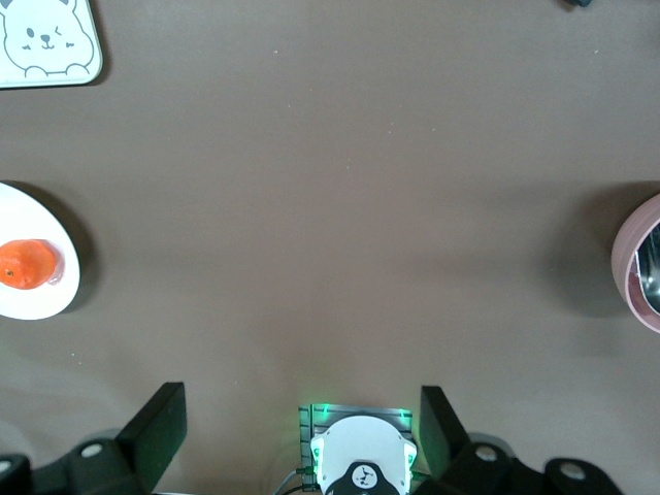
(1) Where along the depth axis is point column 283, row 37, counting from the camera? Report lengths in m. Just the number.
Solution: 0.469
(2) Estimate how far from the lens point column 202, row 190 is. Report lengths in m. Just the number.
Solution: 0.550
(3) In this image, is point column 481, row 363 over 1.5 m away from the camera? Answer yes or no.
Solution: No.
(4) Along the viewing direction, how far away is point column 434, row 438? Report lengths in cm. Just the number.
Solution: 12.7
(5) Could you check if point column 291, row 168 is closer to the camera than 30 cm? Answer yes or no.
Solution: No.
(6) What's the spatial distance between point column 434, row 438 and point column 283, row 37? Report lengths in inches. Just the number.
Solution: 18.5
